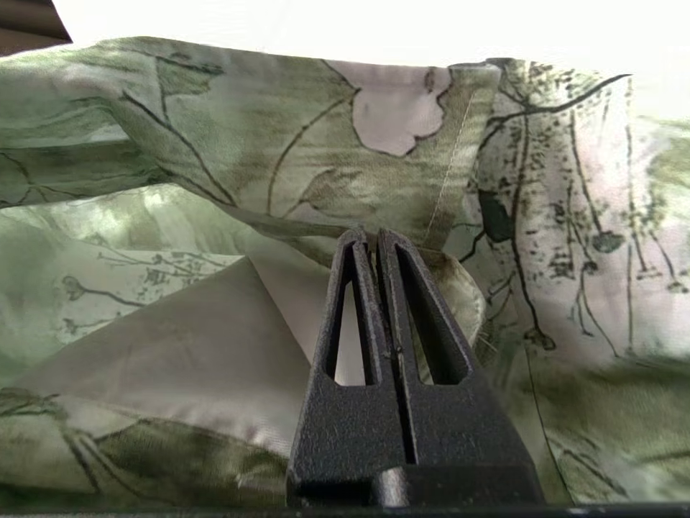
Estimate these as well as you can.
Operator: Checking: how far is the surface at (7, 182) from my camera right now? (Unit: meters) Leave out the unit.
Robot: 0.148
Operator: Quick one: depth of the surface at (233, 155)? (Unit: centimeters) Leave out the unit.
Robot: 14.4
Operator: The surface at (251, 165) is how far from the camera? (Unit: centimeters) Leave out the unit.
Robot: 14.5
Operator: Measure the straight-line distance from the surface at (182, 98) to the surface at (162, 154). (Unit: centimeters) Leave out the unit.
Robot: 1.9
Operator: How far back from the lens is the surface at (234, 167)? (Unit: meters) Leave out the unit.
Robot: 0.145
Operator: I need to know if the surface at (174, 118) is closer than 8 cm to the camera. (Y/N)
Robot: N
